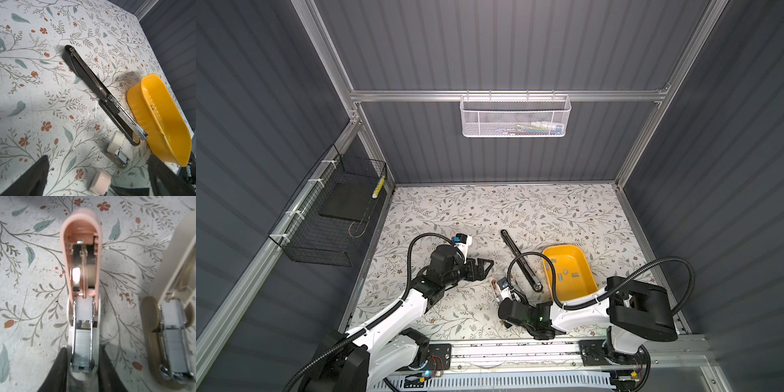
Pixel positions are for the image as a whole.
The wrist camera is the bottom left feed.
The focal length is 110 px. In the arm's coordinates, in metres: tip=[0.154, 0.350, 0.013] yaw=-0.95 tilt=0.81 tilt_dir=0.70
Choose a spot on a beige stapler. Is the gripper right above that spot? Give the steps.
Beige stapler: at (181, 252)
Going straight down, the gripper lands at: (81, 354)
Error right in the image ≈ 0.058 m
Error up in the image ≈ 0.053 m
Image right, in the arm's axes = (cos(yaw), sin(yaw)) = (cos(-0.95), sin(-0.95)) = (0.582, -0.813)
Image up, in the arm's axes = (-sin(yaw), cos(yaw)) = (0.813, 0.582)
Move = error right × image right + error up × image up = 0.058 × (0.582, -0.813) + 0.053 × (0.813, 0.582) = (0.077, -0.016) m
New position = tip + move = (0.154, 0.350) + (0.077, -0.016) = (0.231, 0.334) m
Length of the move = √(0.077² + (-0.016)²) = 0.079 m
Lined up (within 0.02 m)? 0.079 ≥ 0.02, so no
